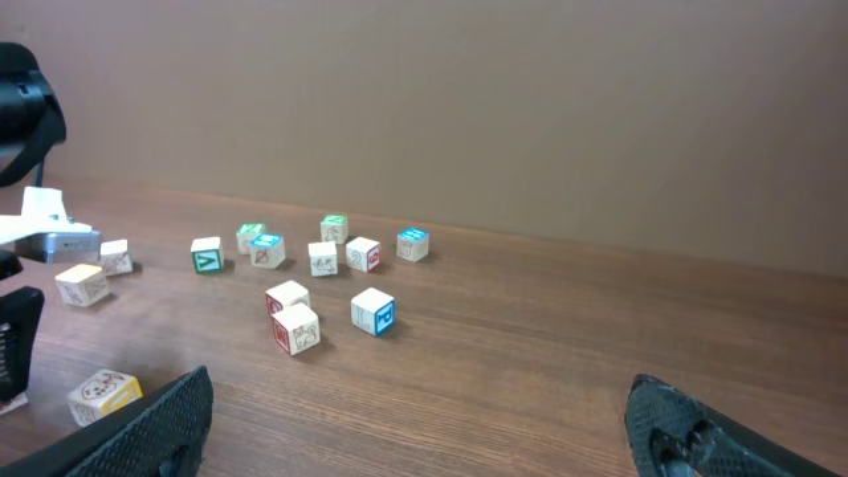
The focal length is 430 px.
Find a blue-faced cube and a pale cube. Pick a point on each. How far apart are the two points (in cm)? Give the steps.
Blue-faced cube: pixel (372, 304), depth ≈ 39.9 cm
Pale cube: pixel (110, 390), depth ≈ 29.1 cm
Gap across the image ≈ 17.4 cm
Depth gap = 39.9 − 29.1 = 10.8 cm
Straight-line distance = √(gap across the image² + depth gap²) = √(17.4² + 10.8²) = 20.5 cm
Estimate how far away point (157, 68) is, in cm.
66.4
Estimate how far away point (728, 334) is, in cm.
42.0
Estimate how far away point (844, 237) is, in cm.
51.9
